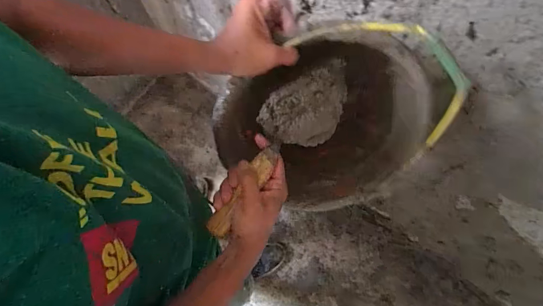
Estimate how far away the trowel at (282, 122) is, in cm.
44.5
